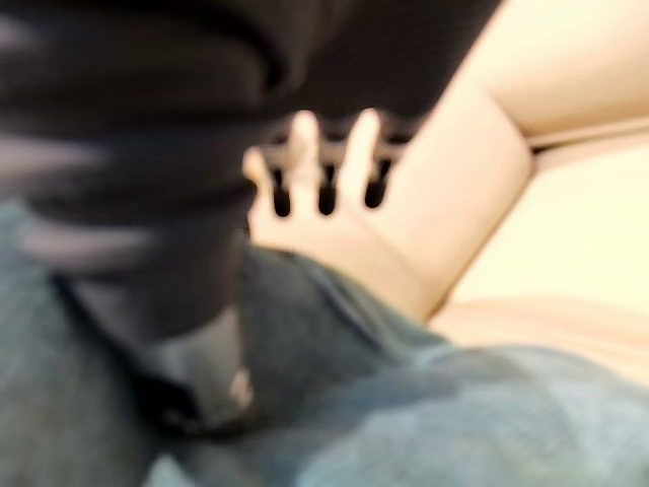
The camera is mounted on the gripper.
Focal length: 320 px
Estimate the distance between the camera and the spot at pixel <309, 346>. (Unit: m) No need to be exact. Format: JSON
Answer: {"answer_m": 0.11}
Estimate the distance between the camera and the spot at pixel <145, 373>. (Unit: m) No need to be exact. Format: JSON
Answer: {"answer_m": 0.09}
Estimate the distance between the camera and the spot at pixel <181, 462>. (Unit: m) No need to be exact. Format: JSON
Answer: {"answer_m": 0.08}
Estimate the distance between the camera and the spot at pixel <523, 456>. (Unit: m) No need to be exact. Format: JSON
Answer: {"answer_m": 0.09}
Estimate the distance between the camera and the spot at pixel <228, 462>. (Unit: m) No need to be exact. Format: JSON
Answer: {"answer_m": 0.09}
